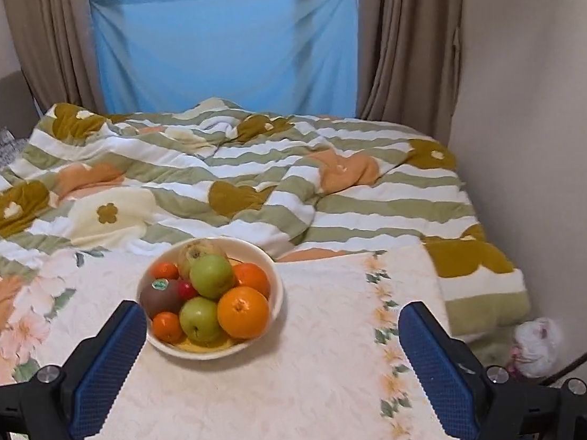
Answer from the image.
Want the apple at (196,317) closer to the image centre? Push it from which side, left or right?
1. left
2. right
1
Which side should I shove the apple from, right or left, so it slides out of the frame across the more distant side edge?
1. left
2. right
1
